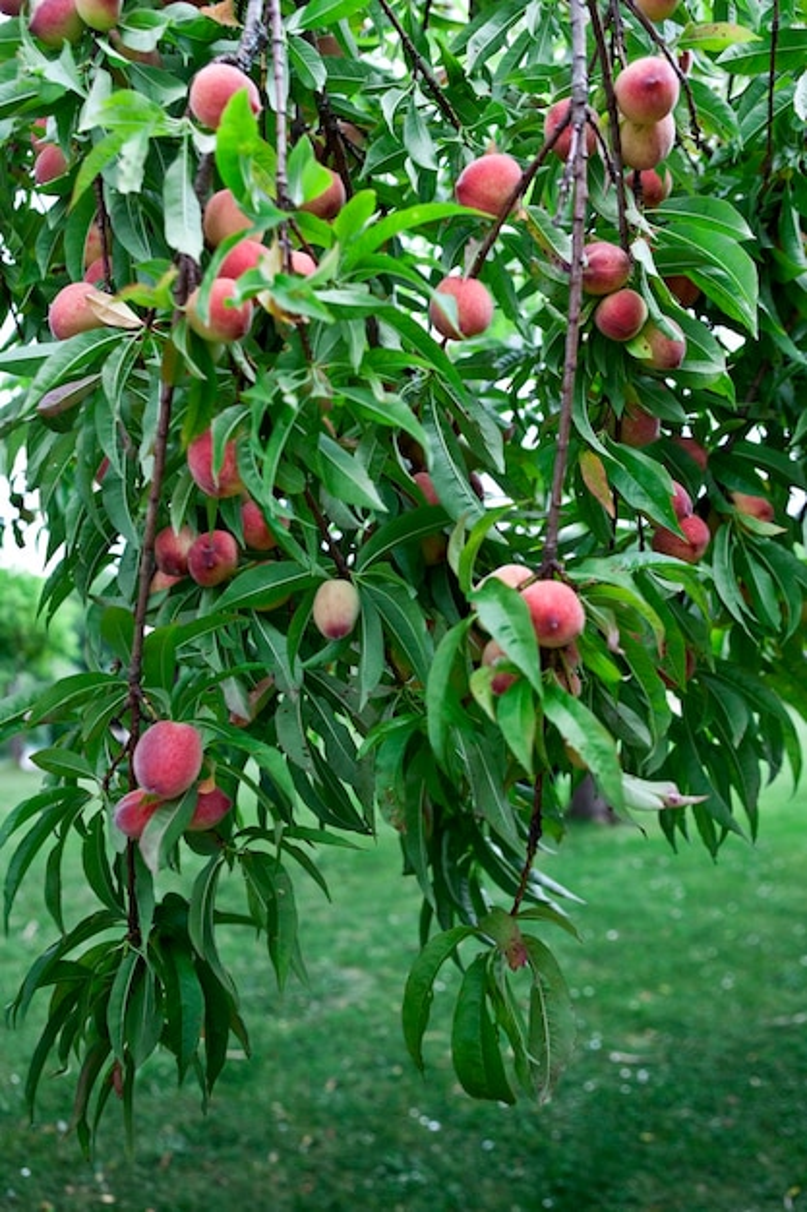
additional distance pixel (699, 227) beyond pixel (306, 349): 0.2 metres
the peach at pixel (167, 759) camera depth: 1.6 metres
the leaf at pixel (478, 1038) camera distance: 1.6 metres
pixel (103, 318) depth: 1.6 metres
depth of pixel (486, 974): 1.6 metres
